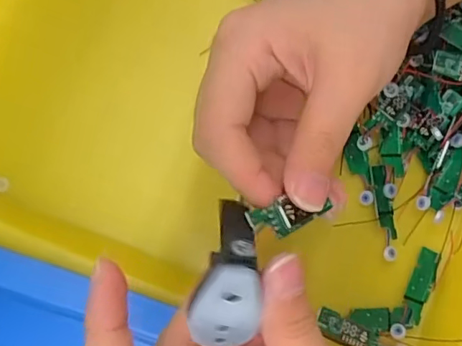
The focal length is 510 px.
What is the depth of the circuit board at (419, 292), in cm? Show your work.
Opposite edges: (434, 250), (406, 324)
Actual size ≈ 4.3 cm
Size in the image = √((434 - 406)² + (324 - 250)²) = 79 px
Depth = focal length × actual size / size in the image = 510 × 4.3 / 79 = 27.8 cm
